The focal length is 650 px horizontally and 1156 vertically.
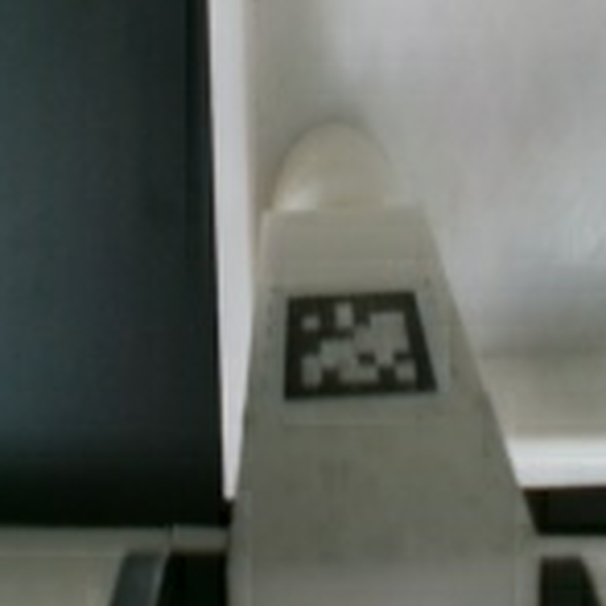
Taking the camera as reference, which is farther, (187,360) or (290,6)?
(187,360)

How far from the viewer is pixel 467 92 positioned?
5.99 inches

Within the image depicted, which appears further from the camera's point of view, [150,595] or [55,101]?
[55,101]

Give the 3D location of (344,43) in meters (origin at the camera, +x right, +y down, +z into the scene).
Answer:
(0.010, -0.034, 0.150)

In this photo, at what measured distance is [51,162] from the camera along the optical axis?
0.159 m

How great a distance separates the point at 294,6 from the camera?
148 mm

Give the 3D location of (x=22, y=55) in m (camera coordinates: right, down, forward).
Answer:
(-0.065, -0.033, 0.153)

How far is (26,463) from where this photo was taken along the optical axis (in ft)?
0.580

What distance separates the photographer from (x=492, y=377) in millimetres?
167

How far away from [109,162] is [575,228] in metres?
0.115

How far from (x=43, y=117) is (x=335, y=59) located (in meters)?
0.070

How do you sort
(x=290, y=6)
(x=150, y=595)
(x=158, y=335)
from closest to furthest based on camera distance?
(x=150, y=595), (x=290, y=6), (x=158, y=335)

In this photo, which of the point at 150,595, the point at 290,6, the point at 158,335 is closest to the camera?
the point at 150,595

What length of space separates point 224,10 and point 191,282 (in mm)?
41

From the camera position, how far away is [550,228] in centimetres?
15.9

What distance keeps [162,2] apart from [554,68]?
3.63 inches

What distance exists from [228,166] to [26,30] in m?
0.050

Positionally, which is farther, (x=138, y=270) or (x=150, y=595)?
(x=138, y=270)

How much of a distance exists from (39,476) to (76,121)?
57mm

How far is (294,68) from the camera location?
0.495 ft

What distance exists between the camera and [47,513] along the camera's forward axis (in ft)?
0.590

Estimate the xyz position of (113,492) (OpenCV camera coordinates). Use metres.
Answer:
(-0.051, 0.029, 0.179)

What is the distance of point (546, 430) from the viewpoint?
164mm
